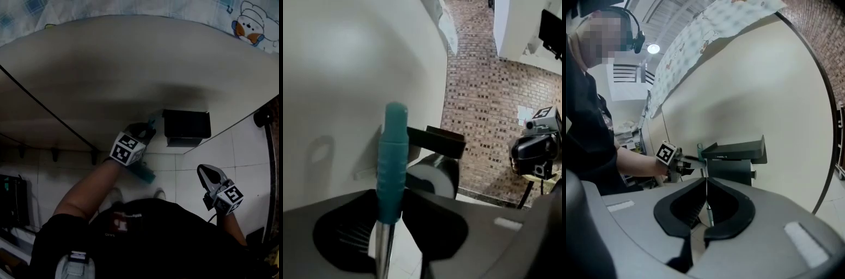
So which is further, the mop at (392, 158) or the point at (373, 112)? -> the point at (373, 112)
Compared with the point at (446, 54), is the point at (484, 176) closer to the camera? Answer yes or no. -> no
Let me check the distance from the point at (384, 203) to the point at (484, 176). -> 84.5 in
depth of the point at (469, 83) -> 71.5 in
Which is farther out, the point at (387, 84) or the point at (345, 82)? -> the point at (387, 84)
